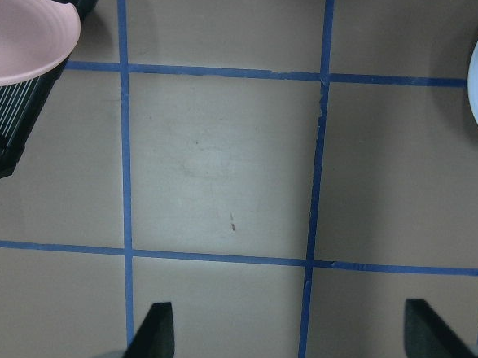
- measured fingertip distance to the plate near (37, 28): 16 inches
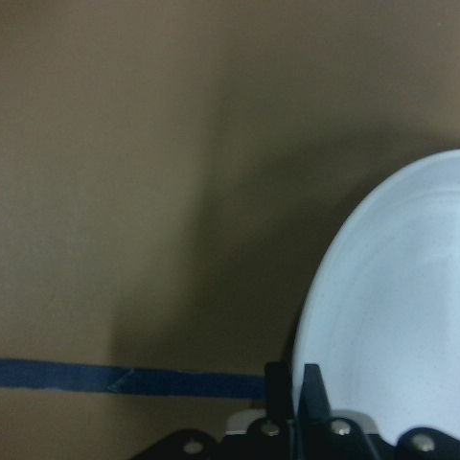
- measured fingertip distance to the plate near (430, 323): 3 inches
